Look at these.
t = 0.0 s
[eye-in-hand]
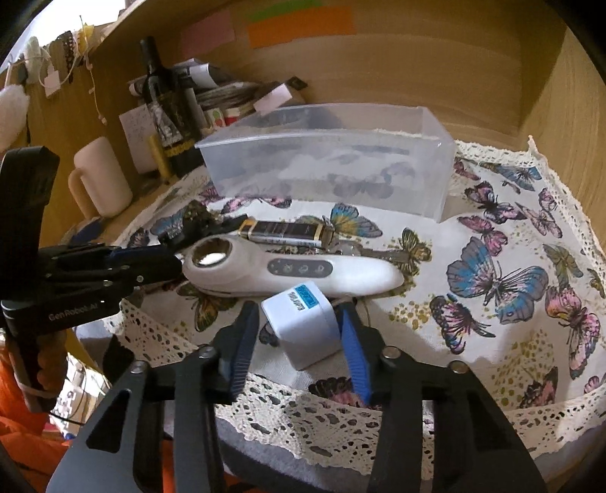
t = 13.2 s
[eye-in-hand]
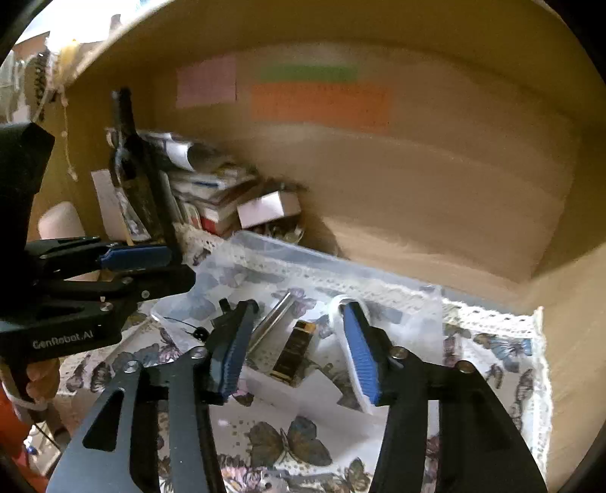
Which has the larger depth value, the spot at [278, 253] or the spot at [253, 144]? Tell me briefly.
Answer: The spot at [253, 144] is further.
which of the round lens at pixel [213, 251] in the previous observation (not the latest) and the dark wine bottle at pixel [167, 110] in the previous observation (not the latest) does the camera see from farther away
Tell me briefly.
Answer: The dark wine bottle.
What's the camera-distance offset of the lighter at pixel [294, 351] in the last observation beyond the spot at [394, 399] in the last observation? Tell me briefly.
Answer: Roughly 6.7 in.
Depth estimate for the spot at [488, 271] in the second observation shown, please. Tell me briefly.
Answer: 11.4 in.
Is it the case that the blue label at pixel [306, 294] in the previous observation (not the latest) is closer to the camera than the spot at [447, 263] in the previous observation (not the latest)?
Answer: Yes.
